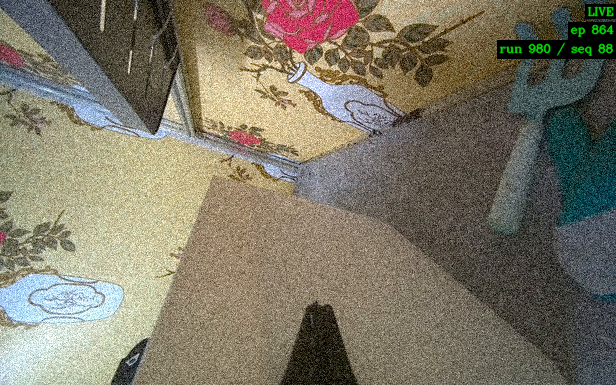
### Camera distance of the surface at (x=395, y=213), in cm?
36.9

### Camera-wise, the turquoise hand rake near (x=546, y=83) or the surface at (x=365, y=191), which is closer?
turquoise hand rake near (x=546, y=83)

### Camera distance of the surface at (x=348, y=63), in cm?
34.2

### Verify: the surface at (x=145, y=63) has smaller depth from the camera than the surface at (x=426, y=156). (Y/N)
Y

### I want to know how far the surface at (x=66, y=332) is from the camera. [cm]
63.5

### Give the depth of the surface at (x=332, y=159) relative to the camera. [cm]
63.8

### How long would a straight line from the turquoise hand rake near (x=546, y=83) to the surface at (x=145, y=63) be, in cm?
43.8

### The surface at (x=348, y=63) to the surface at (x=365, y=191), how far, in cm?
22.7

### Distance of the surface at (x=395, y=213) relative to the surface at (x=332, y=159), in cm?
30.9

